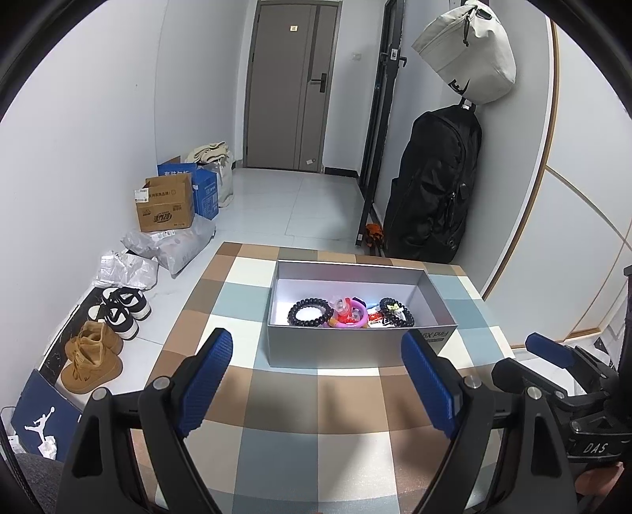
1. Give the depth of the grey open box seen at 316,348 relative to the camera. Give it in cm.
20.6
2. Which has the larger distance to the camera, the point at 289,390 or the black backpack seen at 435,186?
black backpack seen at 435,186
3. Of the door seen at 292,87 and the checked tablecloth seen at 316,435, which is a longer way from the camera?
door
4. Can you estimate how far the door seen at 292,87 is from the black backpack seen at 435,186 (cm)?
215.8
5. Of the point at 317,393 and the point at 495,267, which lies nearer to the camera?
point at 317,393
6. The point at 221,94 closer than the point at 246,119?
Yep
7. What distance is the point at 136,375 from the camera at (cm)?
54.1
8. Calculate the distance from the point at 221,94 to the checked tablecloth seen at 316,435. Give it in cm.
225.2
